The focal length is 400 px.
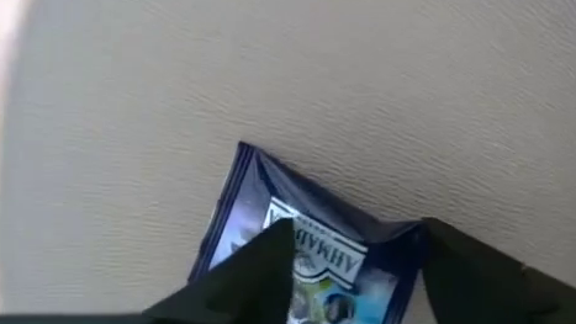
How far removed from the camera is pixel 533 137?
0.334ft

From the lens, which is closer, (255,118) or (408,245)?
(408,245)

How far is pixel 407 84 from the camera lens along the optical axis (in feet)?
0.349

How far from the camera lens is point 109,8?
11.8cm

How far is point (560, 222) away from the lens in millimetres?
101

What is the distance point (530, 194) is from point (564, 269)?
0.075 feet

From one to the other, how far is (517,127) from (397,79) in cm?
3.5

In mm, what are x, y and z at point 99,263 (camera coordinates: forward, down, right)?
(122, 30, -55)

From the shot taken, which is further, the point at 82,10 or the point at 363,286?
the point at 82,10

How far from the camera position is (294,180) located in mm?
101

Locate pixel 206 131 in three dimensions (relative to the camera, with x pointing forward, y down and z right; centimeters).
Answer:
(11.5, -0.9, -2.3)

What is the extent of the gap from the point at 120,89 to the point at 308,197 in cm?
6.4

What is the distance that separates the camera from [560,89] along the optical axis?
10.0 cm

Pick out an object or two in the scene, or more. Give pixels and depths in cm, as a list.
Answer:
- dark navy tea sachet (318, 266): 9.3 cm

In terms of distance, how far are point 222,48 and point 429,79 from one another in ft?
0.190

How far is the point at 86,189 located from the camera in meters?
0.121

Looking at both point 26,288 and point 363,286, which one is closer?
point 363,286

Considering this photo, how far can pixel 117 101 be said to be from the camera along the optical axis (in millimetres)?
119
